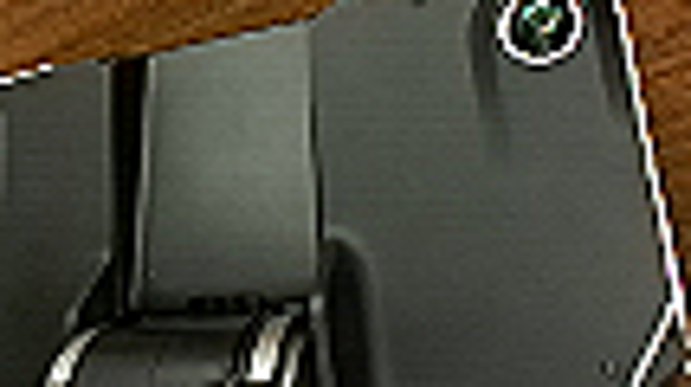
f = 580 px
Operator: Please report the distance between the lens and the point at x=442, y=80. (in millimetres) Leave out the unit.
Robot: 422
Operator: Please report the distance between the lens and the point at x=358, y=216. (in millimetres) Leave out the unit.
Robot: 431
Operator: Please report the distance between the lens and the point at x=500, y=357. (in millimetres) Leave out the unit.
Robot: 401
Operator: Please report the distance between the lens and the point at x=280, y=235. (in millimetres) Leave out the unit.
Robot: 466
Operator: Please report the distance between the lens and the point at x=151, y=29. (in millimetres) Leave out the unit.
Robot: 781
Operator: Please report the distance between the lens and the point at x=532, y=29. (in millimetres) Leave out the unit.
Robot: 408
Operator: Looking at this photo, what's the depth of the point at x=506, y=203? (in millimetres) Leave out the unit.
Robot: 402
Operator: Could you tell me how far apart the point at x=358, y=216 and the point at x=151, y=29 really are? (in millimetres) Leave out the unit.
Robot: 507
